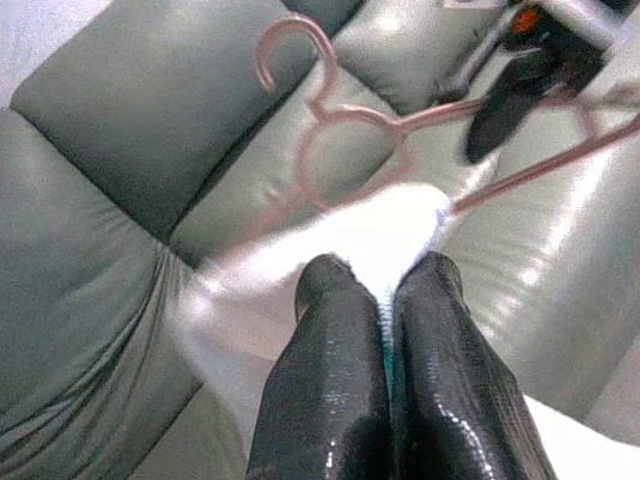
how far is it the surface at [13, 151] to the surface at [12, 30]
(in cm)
Approx. 28.4cm.

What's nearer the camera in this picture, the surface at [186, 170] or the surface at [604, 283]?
The surface at [604, 283].

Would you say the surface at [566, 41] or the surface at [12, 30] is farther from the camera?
The surface at [12, 30].

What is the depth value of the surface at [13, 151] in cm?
Approx. 84.9cm.

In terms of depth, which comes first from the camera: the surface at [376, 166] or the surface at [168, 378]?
The surface at [168, 378].

